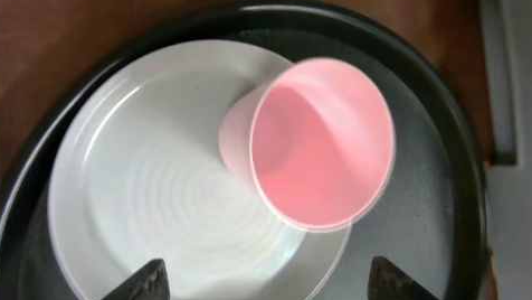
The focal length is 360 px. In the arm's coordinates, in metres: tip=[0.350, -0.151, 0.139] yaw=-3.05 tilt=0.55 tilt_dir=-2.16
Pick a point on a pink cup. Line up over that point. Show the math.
Pink cup: at (306, 138)
Where the gripper would land: (187, 192)
Gap right in the picture ~ 0.068 m
Gap up in the picture ~ 0.035 m
Picture right, in the arm's axes = (cos(yaw), sin(yaw)) = (cos(-3.05), sin(-3.05)) = (-0.996, -0.091)
Picture up, in the arm's axes = (-sin(yaw), cos(yaw)) = (0.091, -0.996)
Move = gap right * picture right + gap up * picture up = 0.068 * (-0.996, -0.091) + 0.035 * (0.091, -0.996) = (-0.065, -0.041) m
Goal = tip + move = (0.350, -0.151) + (-0.065, -0.041) = (0.285, -0.192) m
Distance to move = sqrt((-0.065)**2 + (-0.041)**2) = 0.077 m
Lined up before the move (within 0.02 m)? 0.077 >= 0.02, so no
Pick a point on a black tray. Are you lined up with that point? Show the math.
Black tray: at (420, 230)
Where the gripper would land: (187, 192)
Gap right in the picture ~ 0.196 m
Gap up in the picture ~ -0.043 m
Picture right, in the arm's axes = (cos(yaw), sin(yaw)) = (cos(-3.05), sin(-3.05)) = (-0.996, -0.091)
Picture up, in the arm's axes = (-sin(yaw), cos(yaw)) = (0.091, -0.996)
Move = gap right * picture right + gap up * picture up = 0.196 * (-0.996, -0.091) + (-0.043) * (0.091, -0.996) = (-0.199, 0.025) m
Goal = tip + move = (0.350, -0.151) + (-0.199, 0.025) = (0.151, -0.126) m
Distance to move = sqrt((-0.199)**2 + 0.025**2) = 0.201 m
Lined up (within 0.02 m)? 0.201 >= 0.02, so no
